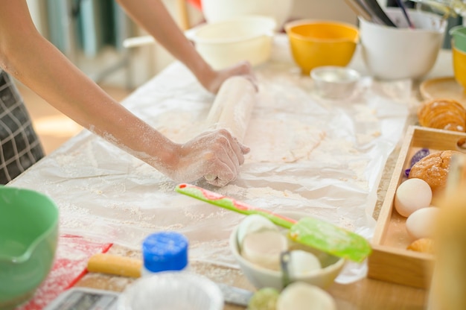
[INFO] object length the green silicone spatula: 28 cm
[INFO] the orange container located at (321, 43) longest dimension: 15 cm
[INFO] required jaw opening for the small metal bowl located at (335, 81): 9 cm
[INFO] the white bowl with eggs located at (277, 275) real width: 14 cm
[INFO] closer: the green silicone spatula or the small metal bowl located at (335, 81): the green silicone spatula
